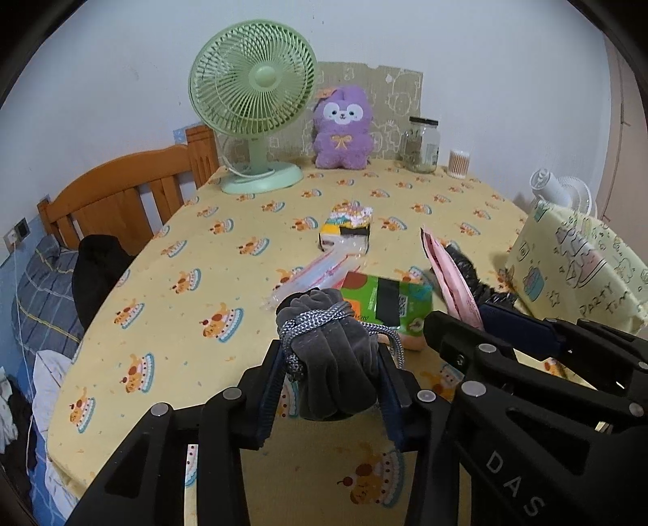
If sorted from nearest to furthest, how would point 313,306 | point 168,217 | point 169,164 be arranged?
point 313,306 < point 169,164 < point 168,217

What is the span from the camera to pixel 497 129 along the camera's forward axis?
1.736ft

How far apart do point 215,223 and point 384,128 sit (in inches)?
19.99

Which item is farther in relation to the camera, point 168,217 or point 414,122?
point 168,217

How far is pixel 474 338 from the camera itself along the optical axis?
0.09m

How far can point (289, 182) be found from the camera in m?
0.45

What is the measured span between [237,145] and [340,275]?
0.56 m

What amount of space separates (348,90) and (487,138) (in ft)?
1.48

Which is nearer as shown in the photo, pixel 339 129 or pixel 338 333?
pixel 338 333

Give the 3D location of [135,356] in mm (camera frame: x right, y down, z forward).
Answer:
(-163, 63, 160)

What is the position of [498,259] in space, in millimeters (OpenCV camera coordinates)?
(216, -30, 260)

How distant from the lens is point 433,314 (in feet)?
0.37

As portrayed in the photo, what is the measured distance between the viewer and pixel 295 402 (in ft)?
0.47

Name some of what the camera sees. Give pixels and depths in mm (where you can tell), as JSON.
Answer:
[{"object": "green packet", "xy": [385, 301], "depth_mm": 181}, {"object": "gift bag", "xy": [579, 271]}, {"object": "cord", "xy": [320, 319]}, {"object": "clear plastic sleeve", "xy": [320, 271]}, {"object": "table", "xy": [162, 307], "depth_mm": 205}, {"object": "grey velvet drawstring pouch", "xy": [328, 356], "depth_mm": 95}]

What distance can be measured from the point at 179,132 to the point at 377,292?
2.247 feet

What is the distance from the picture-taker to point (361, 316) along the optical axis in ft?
0.56

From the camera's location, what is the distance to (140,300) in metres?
0.21

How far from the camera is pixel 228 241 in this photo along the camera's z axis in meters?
0.29
